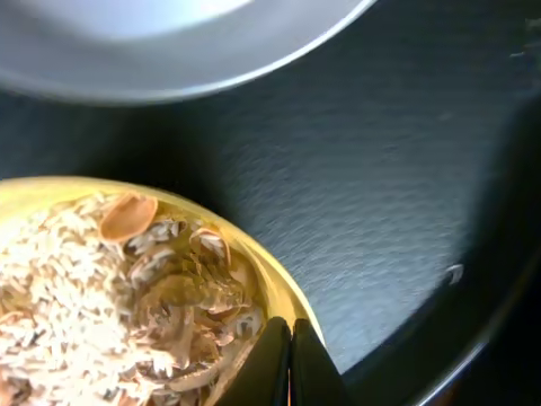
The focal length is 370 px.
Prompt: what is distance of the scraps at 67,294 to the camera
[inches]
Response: Around 4.4 in.

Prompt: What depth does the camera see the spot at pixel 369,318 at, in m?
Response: Its depth is about 0.153 m.

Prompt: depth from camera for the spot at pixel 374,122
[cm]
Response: Looks like 13.0 cm.

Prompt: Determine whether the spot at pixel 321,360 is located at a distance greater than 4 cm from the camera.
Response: yes

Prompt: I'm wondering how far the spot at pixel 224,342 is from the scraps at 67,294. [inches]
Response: Straight line: 2.0 in.

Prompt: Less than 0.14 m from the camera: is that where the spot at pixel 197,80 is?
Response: yes

